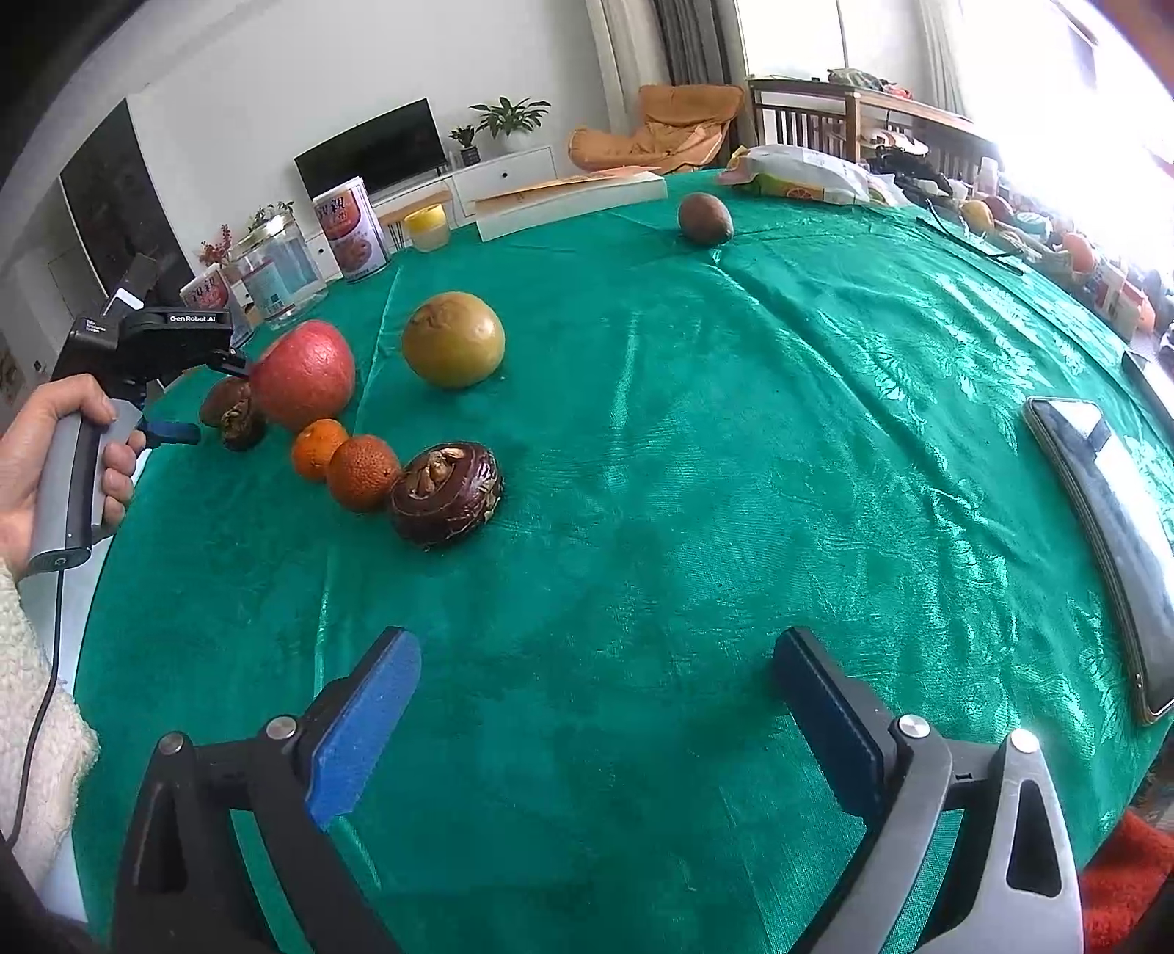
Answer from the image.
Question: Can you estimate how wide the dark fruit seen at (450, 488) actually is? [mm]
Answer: That'd be about 42 millimeters.

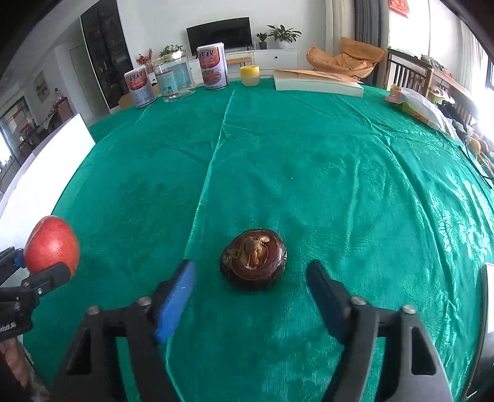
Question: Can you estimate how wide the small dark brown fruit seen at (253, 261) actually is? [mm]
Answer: That'd be about 43 millimeters.

